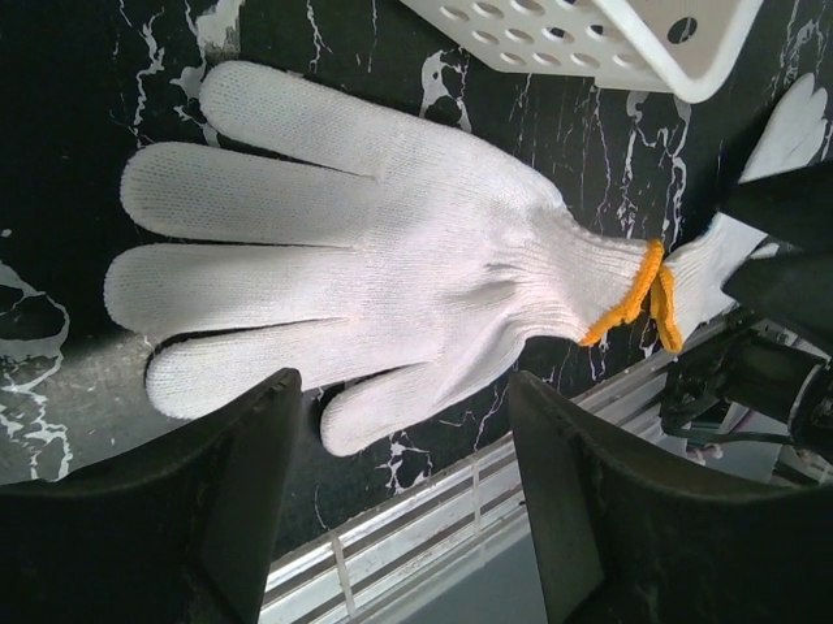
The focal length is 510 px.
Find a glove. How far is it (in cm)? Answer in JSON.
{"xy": [404, 259], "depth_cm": 20.2}
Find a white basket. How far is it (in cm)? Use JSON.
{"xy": [638, 51], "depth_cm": 12.5}
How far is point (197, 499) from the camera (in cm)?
7.8
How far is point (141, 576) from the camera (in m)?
0.064
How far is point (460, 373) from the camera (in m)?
0.243
